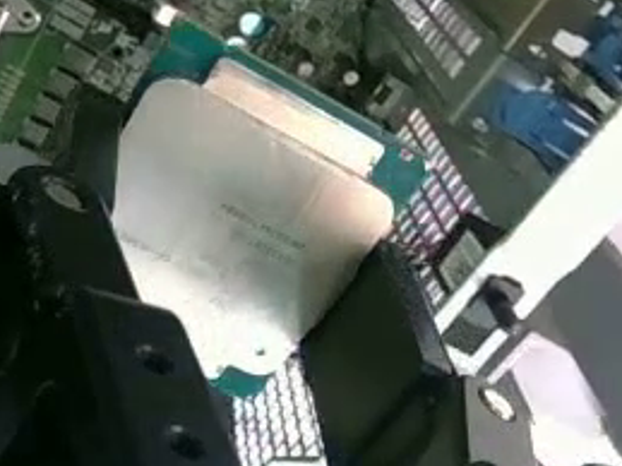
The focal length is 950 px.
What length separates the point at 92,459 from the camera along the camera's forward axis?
0.075 metres

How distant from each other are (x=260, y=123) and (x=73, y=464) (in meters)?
0.069

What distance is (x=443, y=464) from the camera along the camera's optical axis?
0.111m

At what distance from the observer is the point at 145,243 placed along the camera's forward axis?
142 mm

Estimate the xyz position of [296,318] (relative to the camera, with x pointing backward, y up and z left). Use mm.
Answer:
(-151, -13, 3)

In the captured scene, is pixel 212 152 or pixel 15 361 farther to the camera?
pixel 212 152

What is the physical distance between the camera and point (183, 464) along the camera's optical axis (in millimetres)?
75

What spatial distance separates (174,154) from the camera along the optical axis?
0.446 ft

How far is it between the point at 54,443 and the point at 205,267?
6.4cm

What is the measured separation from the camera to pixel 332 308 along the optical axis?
0.151m

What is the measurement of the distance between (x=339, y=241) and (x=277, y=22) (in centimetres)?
19.3

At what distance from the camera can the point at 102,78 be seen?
324 mm

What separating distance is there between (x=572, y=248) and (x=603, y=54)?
47mm

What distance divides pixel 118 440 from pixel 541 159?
0.543 ft

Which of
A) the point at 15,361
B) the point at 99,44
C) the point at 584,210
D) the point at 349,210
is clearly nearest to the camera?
the point at 15,361

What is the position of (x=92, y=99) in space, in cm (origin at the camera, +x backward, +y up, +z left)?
(-13.8, 2.0, 3.2)

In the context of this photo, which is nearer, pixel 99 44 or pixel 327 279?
pixel 327 279

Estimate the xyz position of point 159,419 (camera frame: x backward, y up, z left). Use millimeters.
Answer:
(-78, -15, 13)

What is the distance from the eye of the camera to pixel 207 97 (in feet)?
0.435

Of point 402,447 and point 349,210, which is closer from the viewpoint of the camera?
point 402,447

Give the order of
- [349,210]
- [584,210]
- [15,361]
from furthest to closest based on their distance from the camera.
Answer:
[584,210] → [349,210] → [15,361]

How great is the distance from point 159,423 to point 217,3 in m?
0.258

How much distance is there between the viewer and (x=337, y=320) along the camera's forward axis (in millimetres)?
149
